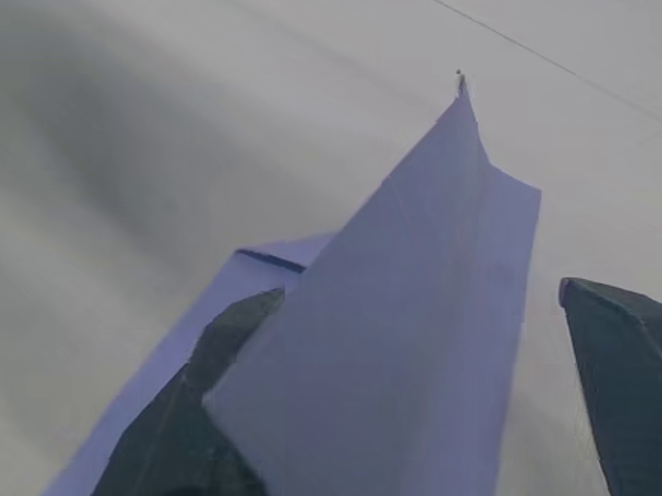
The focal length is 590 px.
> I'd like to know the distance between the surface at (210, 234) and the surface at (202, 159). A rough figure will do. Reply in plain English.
Measured in 3D, the distance from the surface at (210, 234) to the surface at (202, 159) is 3 cm.
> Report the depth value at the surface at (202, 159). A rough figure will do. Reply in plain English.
The distance between the camera and the surface at (202, 159) comes out to 17 cm.
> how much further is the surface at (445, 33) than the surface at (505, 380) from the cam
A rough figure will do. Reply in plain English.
Behind the surface at (505, 380), at a greater camera distance, sits the surface at (445, 33), by 15 cm.
